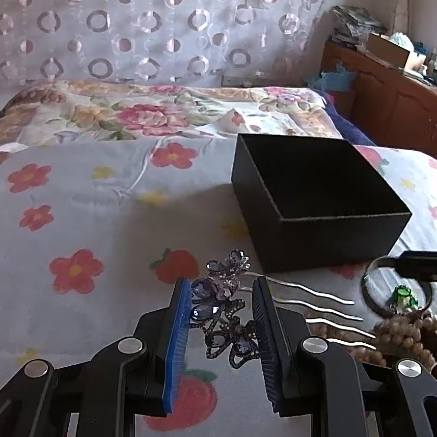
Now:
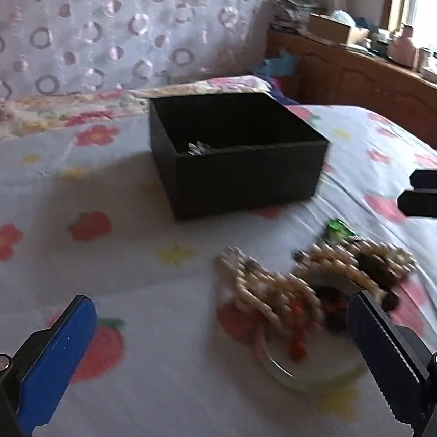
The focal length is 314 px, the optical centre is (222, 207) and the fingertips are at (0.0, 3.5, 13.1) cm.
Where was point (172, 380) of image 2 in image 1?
[260, 433]
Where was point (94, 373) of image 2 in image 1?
[187, 423]
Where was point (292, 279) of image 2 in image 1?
[369, 349]
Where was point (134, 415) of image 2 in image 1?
out of view
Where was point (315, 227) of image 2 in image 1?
[384, 291]
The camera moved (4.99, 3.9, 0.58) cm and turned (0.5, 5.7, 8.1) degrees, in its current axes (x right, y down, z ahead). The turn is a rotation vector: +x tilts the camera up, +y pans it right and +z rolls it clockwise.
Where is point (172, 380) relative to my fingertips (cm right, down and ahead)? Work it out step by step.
Same point in image 1: (260, 433)
Lens distortion: too large to triangulate
Depth: about 14.0 cm
Right of the camera: about -2.5 cm
Down from the camera: about 8.7 cm
Offset = (right, down, depth) - fingertips = (-2.5, 8.7, 14.0) - (0.0, 3.5, 13.1) = (-2.5, 5.2, 0.9) cm
If I closed now, would that point be between the fingertips? no
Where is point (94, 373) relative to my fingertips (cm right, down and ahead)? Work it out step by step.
Same point in image 1: (187, 423)
Lens distortion: too large to triangulate
Depth: about 13.7 cm
Right of the camera: about -6.7 cm
Down from the camera: about 8.6 cm
Offset = (right, down, depth) - fingertips = (-6.7, 8.6, 13.7) - (0.0, 3.5, 13.1) = (-6.7, 5.1, 0.6) cm
If I closed now, would that point be between the fingertips? no
